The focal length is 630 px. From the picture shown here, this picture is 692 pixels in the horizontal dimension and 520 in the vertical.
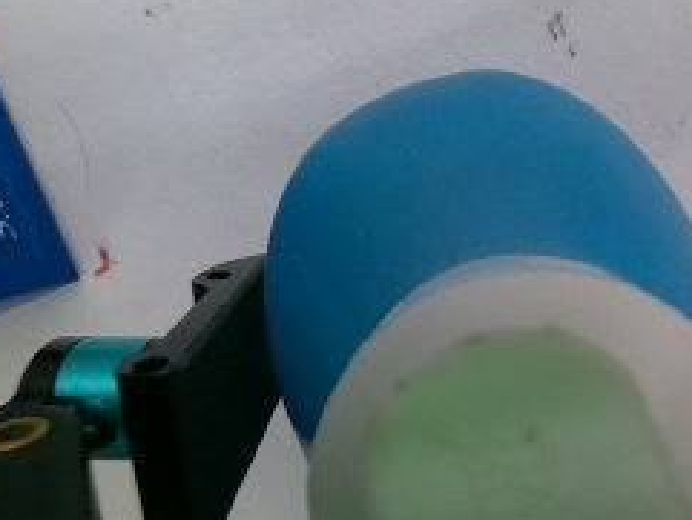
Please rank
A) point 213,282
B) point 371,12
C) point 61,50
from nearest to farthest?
point 213,282, point 371,12, point 61,50

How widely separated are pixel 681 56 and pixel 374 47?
0.11 metres

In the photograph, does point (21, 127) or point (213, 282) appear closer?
point (213, 282)

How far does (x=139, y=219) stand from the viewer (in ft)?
0.82

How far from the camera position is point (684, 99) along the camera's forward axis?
0.681 feet

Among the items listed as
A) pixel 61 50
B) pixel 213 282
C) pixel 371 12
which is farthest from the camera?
pixel 61 50

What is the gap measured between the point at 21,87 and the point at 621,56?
21.9 centimetres

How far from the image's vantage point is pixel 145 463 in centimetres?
7.8

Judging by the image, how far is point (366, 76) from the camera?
0.746 ft

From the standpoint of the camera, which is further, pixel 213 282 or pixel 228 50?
pixel 228 50

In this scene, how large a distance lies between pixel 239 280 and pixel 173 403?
28 millimetres

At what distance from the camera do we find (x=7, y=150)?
24.0 centimetres

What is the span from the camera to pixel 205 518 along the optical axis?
0.264 feet

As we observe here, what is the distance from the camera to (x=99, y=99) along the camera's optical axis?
9.69 inches

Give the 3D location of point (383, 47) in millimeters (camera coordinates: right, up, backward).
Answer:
(14, 76, -225)

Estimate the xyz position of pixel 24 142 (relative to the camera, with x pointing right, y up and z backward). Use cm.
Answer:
(-11.8, 4.4, -25.2)

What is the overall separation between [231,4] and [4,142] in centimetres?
9.4

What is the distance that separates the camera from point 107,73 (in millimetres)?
244

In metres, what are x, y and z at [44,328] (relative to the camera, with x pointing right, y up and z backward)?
(-0.116, -0.027, -0.261)

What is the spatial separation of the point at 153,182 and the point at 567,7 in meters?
0.16

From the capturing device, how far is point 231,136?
0.784ft

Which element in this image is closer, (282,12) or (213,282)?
(213,282)
